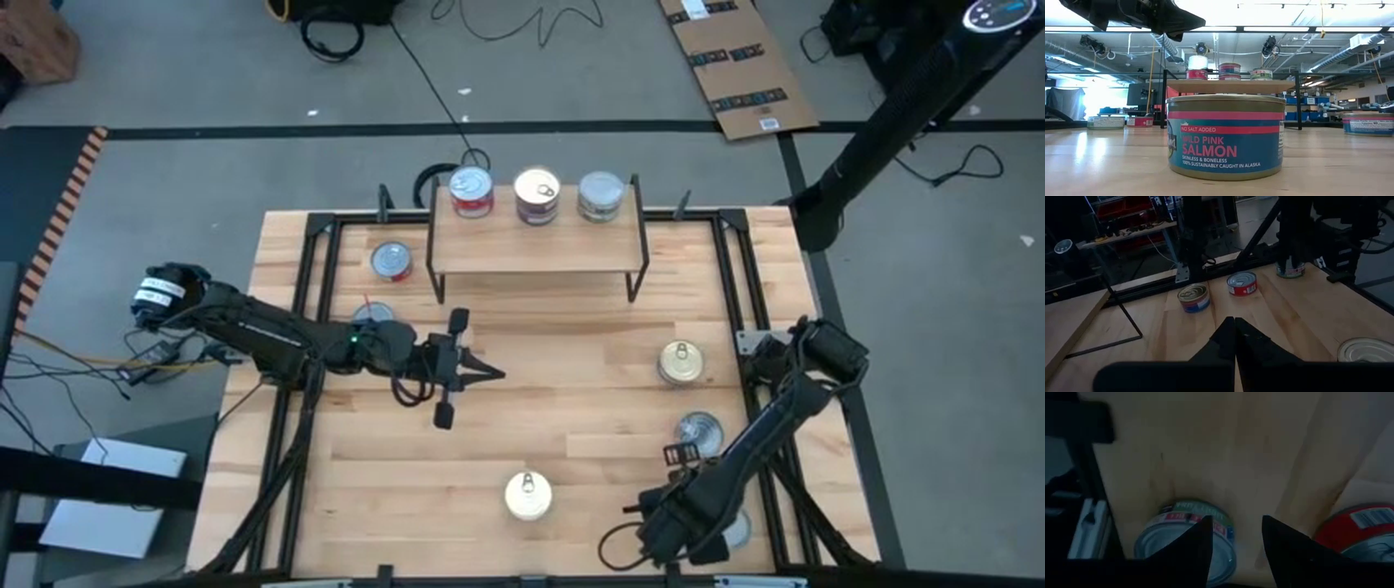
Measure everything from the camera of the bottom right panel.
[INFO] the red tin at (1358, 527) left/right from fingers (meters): 0.093 to the right
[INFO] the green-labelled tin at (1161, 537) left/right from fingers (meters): 0.056 to the left
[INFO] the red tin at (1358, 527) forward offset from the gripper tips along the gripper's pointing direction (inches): 0.7
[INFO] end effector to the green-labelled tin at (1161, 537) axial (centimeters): 1.9
